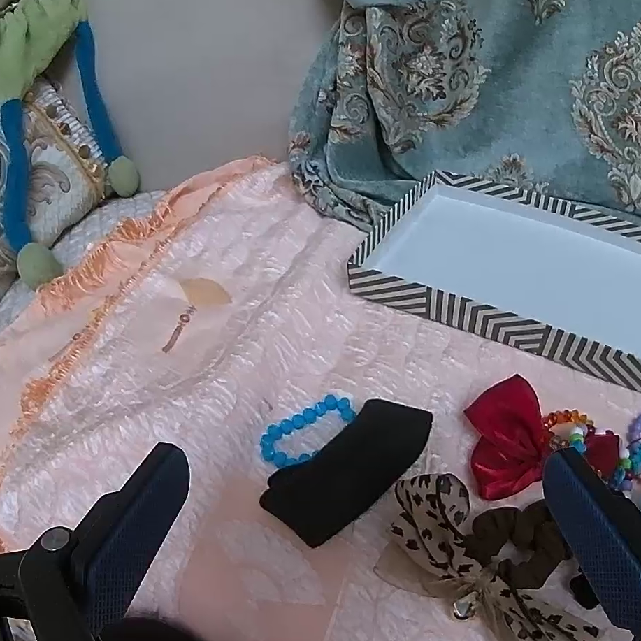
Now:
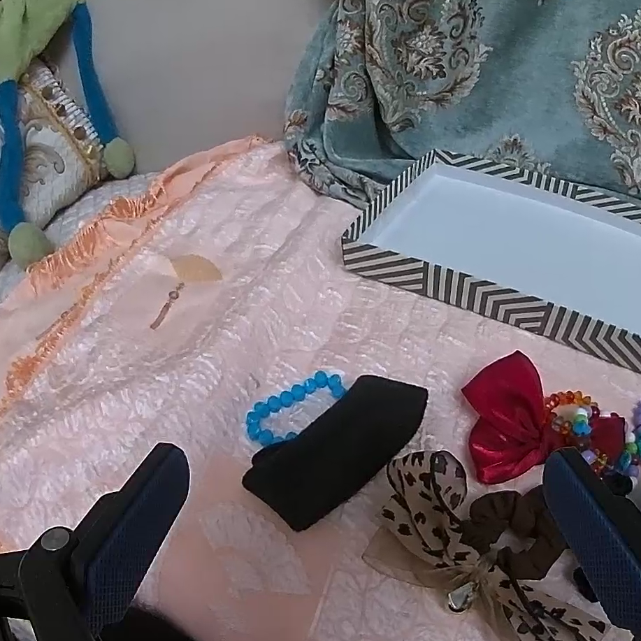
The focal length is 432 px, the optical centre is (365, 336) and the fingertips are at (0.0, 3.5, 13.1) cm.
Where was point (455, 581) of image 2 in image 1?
[460, 591]
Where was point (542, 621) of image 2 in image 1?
[540, 626]
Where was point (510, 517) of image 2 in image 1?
[511, 531]
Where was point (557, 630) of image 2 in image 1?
[554, 635]
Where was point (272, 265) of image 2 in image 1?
[280, 289]
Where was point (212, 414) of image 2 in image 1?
[228, 437]
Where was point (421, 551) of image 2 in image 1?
[428, 563]
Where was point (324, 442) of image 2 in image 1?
[336, 463]
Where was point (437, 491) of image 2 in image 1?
[442, 510]
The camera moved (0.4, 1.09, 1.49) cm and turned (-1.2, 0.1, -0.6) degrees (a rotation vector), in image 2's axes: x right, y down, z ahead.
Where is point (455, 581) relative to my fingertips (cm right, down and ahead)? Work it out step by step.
In image 1: (460, 591)
Lens distortion: too large to triangulate
Depth by eye ≈ 17.9 cm
Right of the camera ≈ 4.3 cm
Down from the camera ≈ 11.7 cm
Offset = (right, down, depth) - fingertips = (4.3, 11.7, 17.9) - (0.0, 3.5, 13.1) = (4.3, 8.2, 4.8) cm
Between the fingers? no
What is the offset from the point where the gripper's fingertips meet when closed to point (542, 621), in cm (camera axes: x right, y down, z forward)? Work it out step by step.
In image 1: (540, 626)
Lens distortion: too large to triangulate
Depth by eye ≈ 15.4 cm
Right of the camera ≈ 8.1 cm
Down from the camera ≈ 13.1 cm
Offset = (right, down, depth) - fingertips = (8.1, 13.1, 15.4) - (0.0, 3.5, 13.1) = (8.1, 9.6, 2.3) cm
Between the fingers? no
